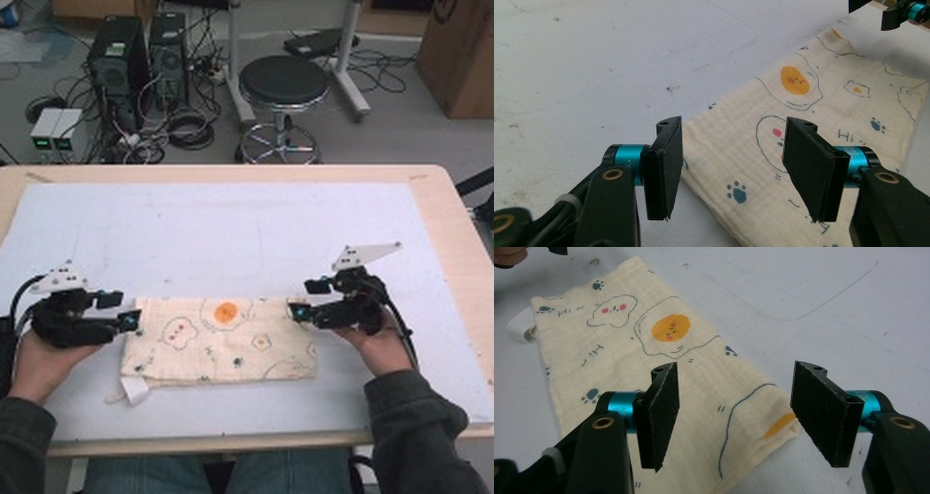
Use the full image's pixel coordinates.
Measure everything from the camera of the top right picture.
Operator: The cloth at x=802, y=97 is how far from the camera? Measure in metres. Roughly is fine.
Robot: ~0.23 metres.
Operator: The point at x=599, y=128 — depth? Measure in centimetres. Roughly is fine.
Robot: ~17 centimetres.
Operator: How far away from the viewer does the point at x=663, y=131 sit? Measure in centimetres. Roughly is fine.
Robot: ~9 centimetres.
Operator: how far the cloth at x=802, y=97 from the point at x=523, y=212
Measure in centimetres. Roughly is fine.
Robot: ~23 centimetres.
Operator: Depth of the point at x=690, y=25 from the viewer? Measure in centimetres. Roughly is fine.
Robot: ~28 centimetres.
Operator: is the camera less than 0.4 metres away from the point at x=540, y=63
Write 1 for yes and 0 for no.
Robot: 1
